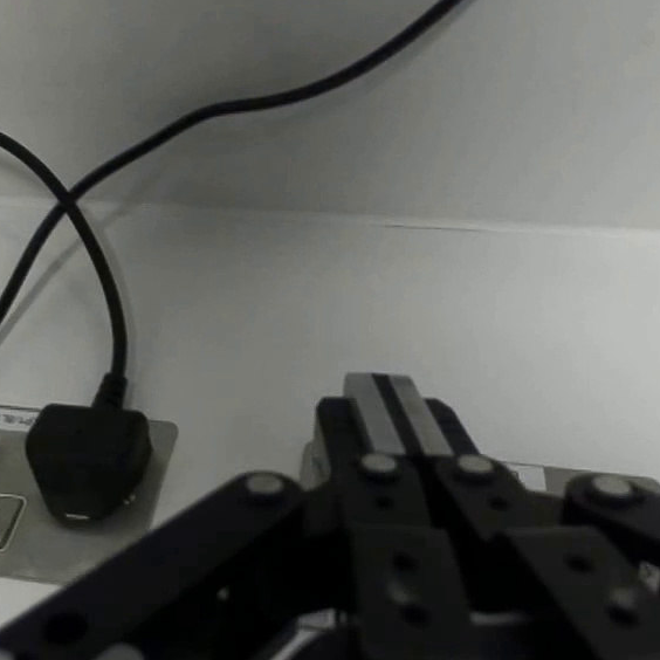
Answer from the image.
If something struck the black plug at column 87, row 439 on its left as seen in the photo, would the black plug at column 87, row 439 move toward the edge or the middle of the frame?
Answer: The middle.
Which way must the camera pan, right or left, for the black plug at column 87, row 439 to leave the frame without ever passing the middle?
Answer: Right.
